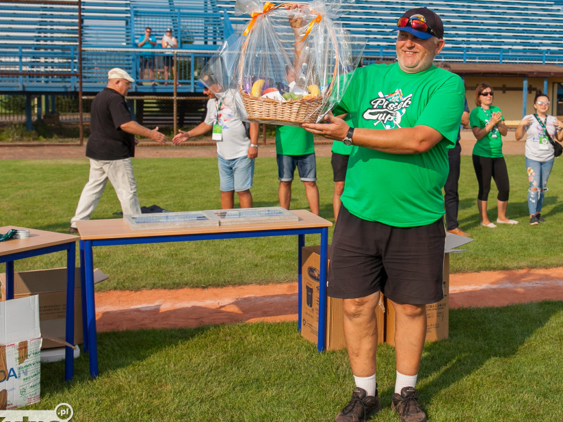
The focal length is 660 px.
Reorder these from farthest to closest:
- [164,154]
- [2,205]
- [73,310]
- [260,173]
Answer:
[164,154], [260,173], [2,205], [73,310]

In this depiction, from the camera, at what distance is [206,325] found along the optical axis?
4.91 metres

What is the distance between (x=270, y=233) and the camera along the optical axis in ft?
14.2

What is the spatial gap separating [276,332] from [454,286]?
7.00 ft

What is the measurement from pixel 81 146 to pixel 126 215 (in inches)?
620

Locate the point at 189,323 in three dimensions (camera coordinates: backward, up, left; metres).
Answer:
(-5.01, -0.86, 0.70)

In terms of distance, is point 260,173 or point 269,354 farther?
point 260,173

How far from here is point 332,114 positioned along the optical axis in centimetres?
335

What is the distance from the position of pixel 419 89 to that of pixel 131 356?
98.6 inches

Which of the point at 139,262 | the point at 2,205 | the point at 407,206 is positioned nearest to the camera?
the point at 407,206

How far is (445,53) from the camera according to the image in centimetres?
2871

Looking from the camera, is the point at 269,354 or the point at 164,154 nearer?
the point at 269,354

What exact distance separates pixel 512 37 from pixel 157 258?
28924mm

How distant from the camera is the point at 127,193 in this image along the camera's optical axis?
7653 mm

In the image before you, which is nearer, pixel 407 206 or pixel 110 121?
pixel 407 206

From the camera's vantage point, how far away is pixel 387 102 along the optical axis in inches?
128

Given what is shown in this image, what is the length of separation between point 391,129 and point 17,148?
1820 centimetres

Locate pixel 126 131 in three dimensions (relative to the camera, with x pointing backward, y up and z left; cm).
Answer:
(-755, 90, 176)

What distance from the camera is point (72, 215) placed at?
9.27 metres

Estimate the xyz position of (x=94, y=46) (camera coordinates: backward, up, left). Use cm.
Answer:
(-2506, 620, 704)

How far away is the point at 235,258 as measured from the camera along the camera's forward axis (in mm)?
7031

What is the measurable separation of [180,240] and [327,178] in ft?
30.6

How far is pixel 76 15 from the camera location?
84.9 feet
